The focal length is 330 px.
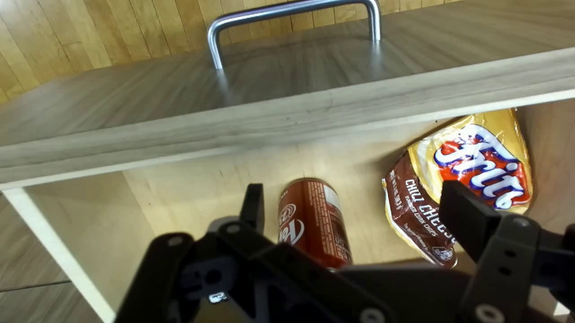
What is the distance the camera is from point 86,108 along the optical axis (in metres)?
0.188

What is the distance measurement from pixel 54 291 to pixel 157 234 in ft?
0.685

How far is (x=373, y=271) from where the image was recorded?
92mm

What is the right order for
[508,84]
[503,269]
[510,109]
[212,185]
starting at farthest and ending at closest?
[212,185], [510,109], [508,84], [503,269]

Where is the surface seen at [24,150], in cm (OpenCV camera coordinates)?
(-12.9, -0.3, 16.0)

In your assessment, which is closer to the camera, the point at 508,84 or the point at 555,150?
the point at 508,84

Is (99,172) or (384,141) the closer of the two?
(99,172)

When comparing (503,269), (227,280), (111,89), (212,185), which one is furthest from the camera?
(212,185)

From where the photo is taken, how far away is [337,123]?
0.508 feet

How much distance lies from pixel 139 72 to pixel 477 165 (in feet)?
0.898

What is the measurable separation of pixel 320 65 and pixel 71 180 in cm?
19.0

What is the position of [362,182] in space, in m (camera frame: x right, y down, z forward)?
(0.067, 0.023, 0.305)

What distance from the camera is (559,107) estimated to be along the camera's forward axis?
8.92 inches

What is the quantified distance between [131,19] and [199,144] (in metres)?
0.890

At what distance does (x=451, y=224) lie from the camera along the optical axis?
14.9 cm

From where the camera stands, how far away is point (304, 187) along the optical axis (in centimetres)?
28.8

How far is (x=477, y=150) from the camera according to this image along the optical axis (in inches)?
10.40

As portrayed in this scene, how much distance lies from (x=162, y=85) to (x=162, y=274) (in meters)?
0.145

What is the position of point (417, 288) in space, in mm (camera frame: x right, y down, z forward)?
(33, 34, 86)

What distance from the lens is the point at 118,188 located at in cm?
28.6

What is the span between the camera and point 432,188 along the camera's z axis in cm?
27.9

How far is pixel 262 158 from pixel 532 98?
196mm

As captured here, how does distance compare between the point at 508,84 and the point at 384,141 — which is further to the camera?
the point at 384,141
